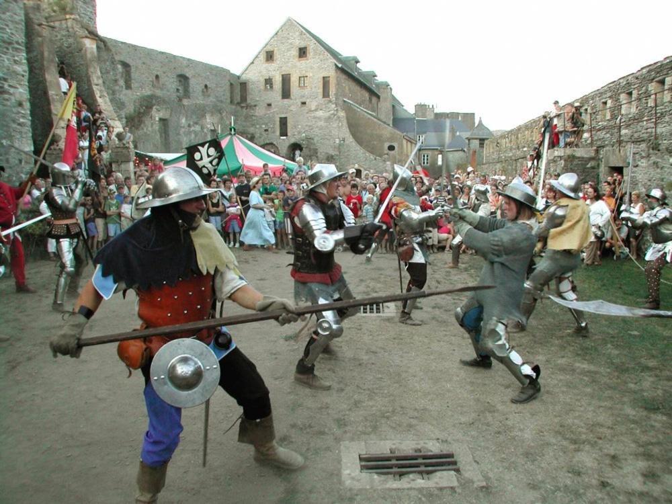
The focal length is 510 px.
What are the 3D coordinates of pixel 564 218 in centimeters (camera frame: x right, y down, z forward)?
(250, -37, 558)

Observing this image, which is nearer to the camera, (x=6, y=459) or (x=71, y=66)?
(x=6, y=459)

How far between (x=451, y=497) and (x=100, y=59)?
74.8 feet

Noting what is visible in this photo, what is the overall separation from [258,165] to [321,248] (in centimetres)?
1402

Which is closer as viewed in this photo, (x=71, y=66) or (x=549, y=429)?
(x=549, y=429)

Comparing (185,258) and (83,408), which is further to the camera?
(83,408)

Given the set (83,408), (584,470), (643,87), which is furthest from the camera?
(643,87)

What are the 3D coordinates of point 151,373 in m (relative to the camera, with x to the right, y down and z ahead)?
(-0.92, 0.61, 2.55)

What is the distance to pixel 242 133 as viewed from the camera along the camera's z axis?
39.7m

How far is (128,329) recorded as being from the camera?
6.05 meters

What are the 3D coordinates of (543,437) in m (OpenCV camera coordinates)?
(1.46, 1.30, 3.60)

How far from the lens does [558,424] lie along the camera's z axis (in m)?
3.78

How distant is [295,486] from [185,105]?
3396cm

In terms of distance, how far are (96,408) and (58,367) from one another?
115cm

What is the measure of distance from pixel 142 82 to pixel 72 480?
31319mm

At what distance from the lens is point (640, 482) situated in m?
3.04

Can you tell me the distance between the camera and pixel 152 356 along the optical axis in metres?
2.69

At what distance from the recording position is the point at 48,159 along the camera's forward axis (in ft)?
44.9

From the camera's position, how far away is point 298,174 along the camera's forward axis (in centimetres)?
1461

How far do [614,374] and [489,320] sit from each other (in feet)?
5.39

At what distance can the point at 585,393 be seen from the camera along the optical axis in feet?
14.2

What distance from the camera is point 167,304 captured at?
108 inches

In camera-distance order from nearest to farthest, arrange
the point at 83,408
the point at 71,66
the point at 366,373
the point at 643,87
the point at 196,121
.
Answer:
the point at 83,408, the point at 366,373, the point at 643,87, the point at 71,66, the point at 196,121
